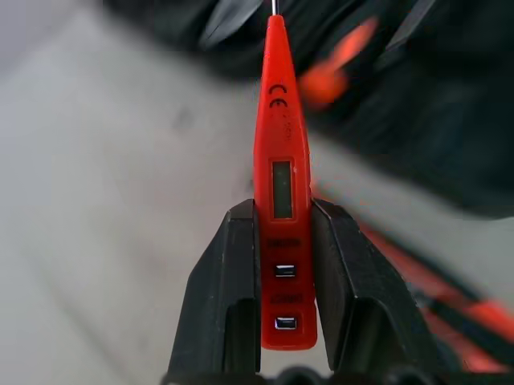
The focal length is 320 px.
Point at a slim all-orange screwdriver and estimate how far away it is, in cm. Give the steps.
Location: (279, 173)
Edges: (254, 176), (309, 174)
Apparent size = sqrt((309 - 254)^2 + (176 - 174)^2) = 55 px
Physical size ≈ 1.5 cm
Depth = focal length * physical size / apparent size = 320 * 1.5 / 55 = 8.7 cm
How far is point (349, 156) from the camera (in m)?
0.150
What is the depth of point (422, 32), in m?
0.155
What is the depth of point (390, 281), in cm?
6.1
